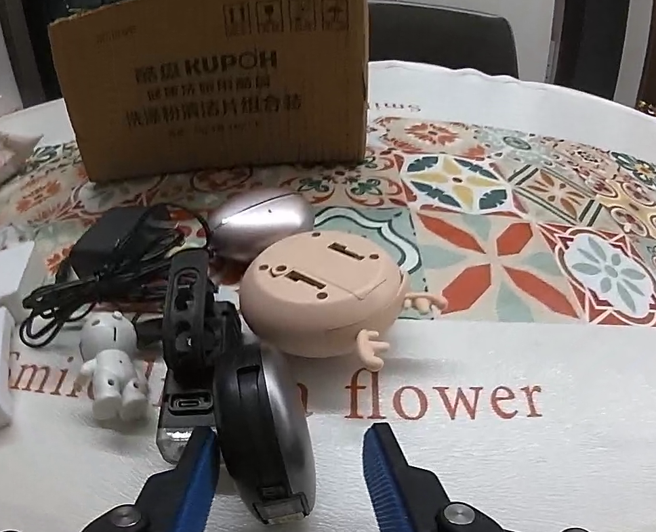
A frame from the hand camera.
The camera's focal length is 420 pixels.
Straight-line distance, the round black reel @ <267, 445> to pixel <13, 419>?

roughly 14.3 centimetres

So how far away from us is the round black reel @ <267, 445> in this picture?

roughly 9.9 centimetres

How far off is pixel <70, 161> from pixel <459, 71>?

roughly 58.6 centimetres

Which is farther away in this picture, pixel <70, 161> or pixel <459, 71>?

pixel <459, 71>

Compute the norm of the vector from pixel <448, 79> to pixel <2, 198>.

roughly 60.5 centimetres

What distance separates pixel <364, 199> from pixel <216, 215>?

roughly 10.7 centimetres

What's the depth to pixel <2, 198>?

roughly 32.8 centimetres

